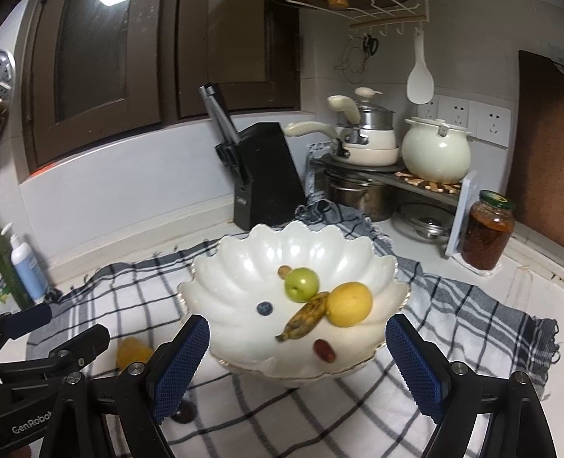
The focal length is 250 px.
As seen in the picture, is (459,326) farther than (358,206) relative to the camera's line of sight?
No

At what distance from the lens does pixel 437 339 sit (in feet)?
0.840

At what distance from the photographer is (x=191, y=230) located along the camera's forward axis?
563 mm

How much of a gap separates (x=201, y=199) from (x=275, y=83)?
38.3cm

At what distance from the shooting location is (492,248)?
1.118 feet

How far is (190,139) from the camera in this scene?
0.499m

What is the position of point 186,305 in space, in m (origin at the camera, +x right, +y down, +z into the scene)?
(-0.112, 0.087, 0.265)

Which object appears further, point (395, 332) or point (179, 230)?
point (179, 230)

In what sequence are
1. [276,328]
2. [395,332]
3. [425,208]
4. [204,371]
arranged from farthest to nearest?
[425,208], [276,328], [204,371], [395,332]

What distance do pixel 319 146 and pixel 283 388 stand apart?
558mm

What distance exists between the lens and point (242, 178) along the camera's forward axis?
50.4 cm

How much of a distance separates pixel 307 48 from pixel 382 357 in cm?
75.4

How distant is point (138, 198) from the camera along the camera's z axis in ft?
1.579

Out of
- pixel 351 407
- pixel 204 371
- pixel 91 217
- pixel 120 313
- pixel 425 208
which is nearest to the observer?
pixel 351 407

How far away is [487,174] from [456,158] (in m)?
0.140

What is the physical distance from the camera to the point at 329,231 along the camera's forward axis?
40.5 centimetres

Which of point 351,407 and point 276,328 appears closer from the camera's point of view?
point 351,407

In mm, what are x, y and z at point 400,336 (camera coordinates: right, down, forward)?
(49, 44, 88)

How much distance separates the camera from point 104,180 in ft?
1.384

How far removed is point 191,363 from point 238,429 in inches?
6.73

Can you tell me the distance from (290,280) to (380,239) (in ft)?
0.791

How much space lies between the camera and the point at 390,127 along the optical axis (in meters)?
0.512

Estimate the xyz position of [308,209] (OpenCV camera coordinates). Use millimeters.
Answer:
(62, -47, 578)
